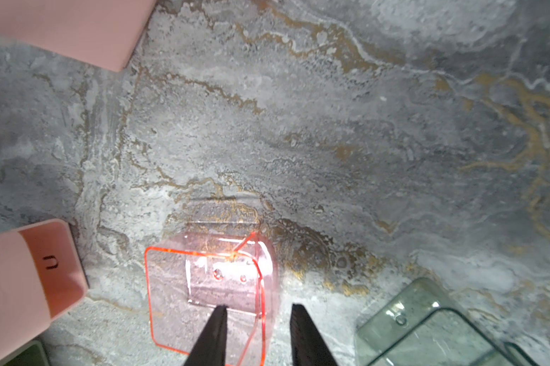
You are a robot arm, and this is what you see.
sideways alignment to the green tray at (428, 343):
Right 82 millimeters
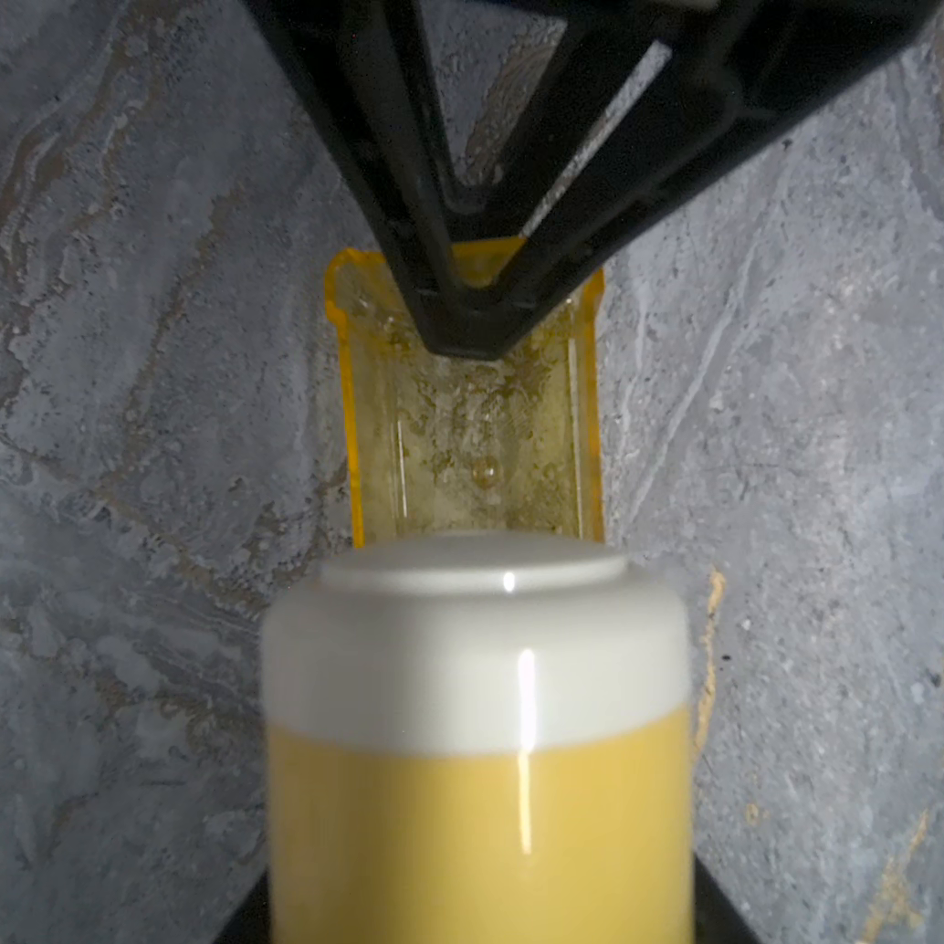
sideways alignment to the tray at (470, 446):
Left 5 millimeters
